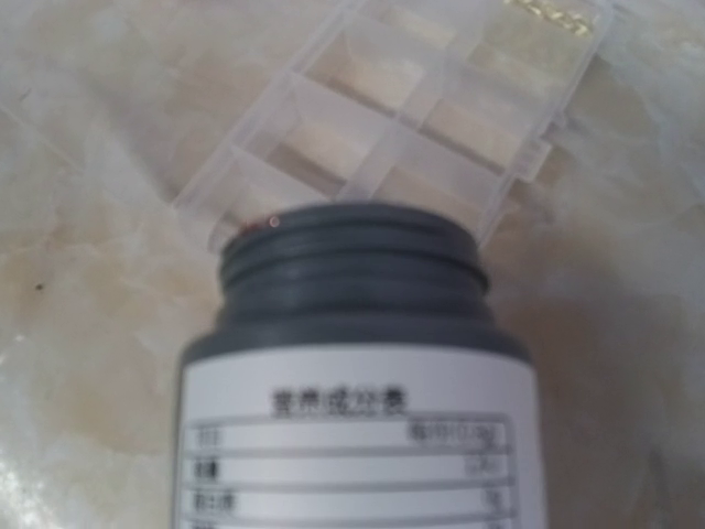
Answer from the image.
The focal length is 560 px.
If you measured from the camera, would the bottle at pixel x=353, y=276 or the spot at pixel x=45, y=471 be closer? bottle at pixel x=353, y=276
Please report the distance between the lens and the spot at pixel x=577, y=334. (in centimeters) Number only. 13.2
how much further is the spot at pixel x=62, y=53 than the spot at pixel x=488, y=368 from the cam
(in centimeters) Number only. 11.4
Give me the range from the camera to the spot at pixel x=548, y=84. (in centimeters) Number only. 15.5
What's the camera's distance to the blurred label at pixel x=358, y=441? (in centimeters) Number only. 5.3
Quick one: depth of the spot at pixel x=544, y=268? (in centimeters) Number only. 13.8
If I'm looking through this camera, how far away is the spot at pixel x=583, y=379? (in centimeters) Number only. 12.8
